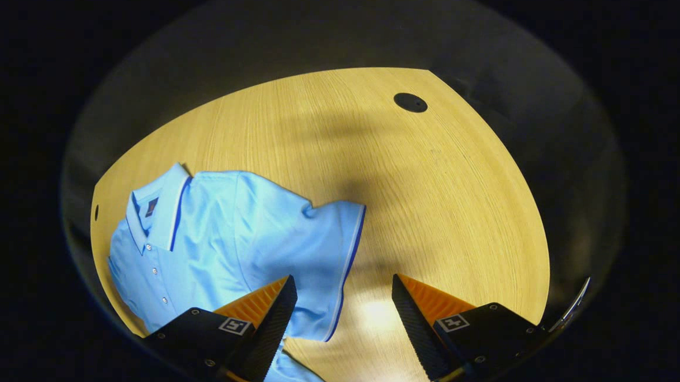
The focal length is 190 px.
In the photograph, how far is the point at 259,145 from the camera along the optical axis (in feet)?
0.713

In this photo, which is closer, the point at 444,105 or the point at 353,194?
the point at 353,194

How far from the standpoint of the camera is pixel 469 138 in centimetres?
23.1

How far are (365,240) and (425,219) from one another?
67 mm

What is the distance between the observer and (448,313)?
6.9 cm

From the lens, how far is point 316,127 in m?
0.229

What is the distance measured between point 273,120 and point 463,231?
28.7 centimetres

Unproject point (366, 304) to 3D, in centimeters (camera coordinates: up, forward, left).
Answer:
(-11.8, 14.4, -2.5)

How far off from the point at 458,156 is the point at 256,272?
0.283 meters

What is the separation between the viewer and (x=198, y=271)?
14.4cm

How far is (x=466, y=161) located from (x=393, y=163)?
111 mm

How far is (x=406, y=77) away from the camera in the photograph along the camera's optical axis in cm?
29.7

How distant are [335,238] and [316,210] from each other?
3.6 centimetres

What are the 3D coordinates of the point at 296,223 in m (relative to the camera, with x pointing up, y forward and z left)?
(-0.034, 0.169, 0.040)

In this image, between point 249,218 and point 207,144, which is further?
point 207,144

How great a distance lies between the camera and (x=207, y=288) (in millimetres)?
137

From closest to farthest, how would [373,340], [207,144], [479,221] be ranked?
1. [373,340]
2. [479,221]
3. [207,144]

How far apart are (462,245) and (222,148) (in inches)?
12.83

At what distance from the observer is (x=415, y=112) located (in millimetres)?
248

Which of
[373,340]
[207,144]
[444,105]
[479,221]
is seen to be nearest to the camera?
[373,340]

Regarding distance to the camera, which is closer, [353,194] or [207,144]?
[353,194]

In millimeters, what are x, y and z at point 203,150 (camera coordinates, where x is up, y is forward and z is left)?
(68, 216, 195)

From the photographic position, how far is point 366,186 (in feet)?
0.638
